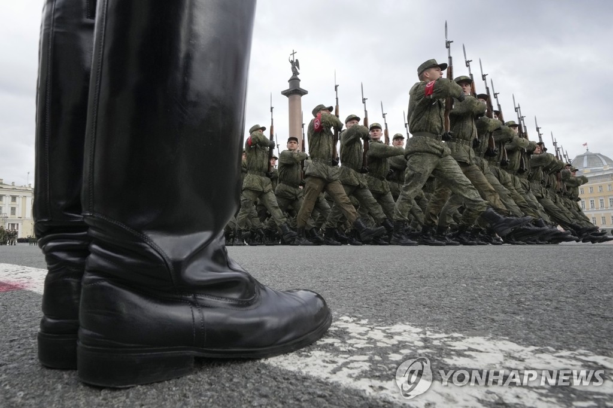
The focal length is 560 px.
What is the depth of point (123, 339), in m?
1.633
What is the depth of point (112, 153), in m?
1.639
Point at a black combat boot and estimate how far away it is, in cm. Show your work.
Pixel: (503, 222)
Endpoints: (481, 216), (531, 221)
Apparent size = sqrt((531 - 481)**2 + (221 - 216)**2) = 50 px
True size ~ 42.5 cm
Distance = focal length * true size / apparent size = 560 * 42.5 / 50 = 476.0 cm
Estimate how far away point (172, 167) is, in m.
1.652
